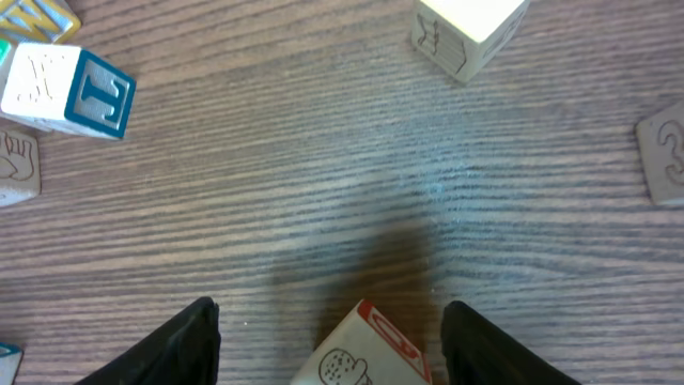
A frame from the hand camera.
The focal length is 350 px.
Along the tool's pointing axis, how far past the tip is the blue-faced cube at (70, 91) in centimeters? No need to be exact. -> 7 cm
The blue-faced cube at (70, 91) - right of the hand or not? -> No
Homework: given the wrist camera view, must the robot's hand move up or down to point directly at the blue-faced cube at (70, 91)? -> Up
